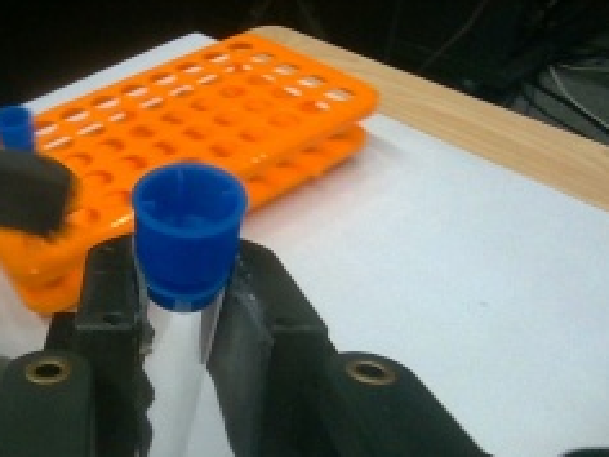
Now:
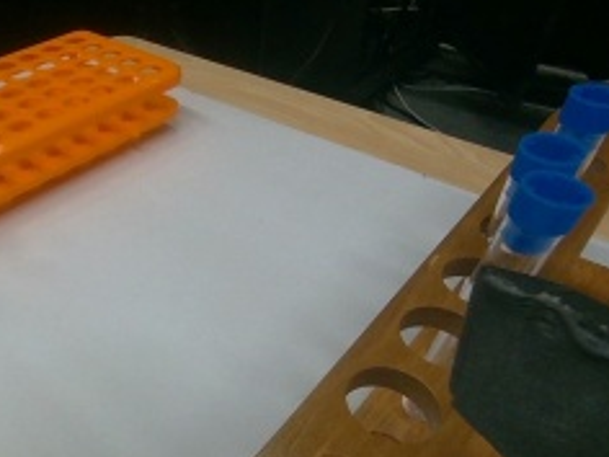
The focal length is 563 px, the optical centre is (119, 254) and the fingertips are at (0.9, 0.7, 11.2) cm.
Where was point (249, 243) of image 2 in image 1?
[473, 338]
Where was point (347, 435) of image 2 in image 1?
out of view
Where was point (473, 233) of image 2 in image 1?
out of view
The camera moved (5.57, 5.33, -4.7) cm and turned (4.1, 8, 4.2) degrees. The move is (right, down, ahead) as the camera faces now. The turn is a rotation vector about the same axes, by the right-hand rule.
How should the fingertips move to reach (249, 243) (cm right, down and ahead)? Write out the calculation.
Same point in image 1: (473, 338)
Lens distortion: small
Corrected for the turn = (473, 338) rotated by (-4.1, -8, -4.2) degrees = (381, 350)
Parallax in x = 381 − 249 = 132 px
Pixels from centre = 381 − 119 = 262 px
Depth = (focal length × move right − pixels from centre × move ahead) / parallax = (563 × 5.57 − 262 × (-4.7)) / 132 = (3135.91 − (-1231.4)) / 132 = 4367.31 / 132 = 33.1 cm
Right of the camera = (x − centre x) × depth / focal length = (249 − 119) × 33.1 / 563 = 7.6 cm
Down from the camera = (y − centre y) × depth / focal length = (243 − 254) × 33.1 / 563 = -0.6 cm
From the fingertips = (right, down, depth) − fingertips = (7.6, -0.6, 33.1) − (0.9, 0.7, 11.2) = (6.7, -1.3, 21.9) cm
Between the fingers? no
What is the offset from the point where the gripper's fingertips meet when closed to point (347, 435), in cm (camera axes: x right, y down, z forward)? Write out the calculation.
Same point in image 1: out of view, so can't triangulate
Depth ≈ 13.7 cm
Right of the camera = (x − centre x) × depth / focal length = (347 − 119) × 13.7 / 563 = 5.5 cm
Down from the camera = (y − centre y) × depth / focal length = (435 − 254) × 13.7 / 563 = 4.4 cm
From the fingertips = (right, down, depth) − fingertips = (5.5, 4.4, 13.7) − (0.9, 0.7, 11.2) = (4.6, 3.7, 2.5) cm
Between the fingers? no
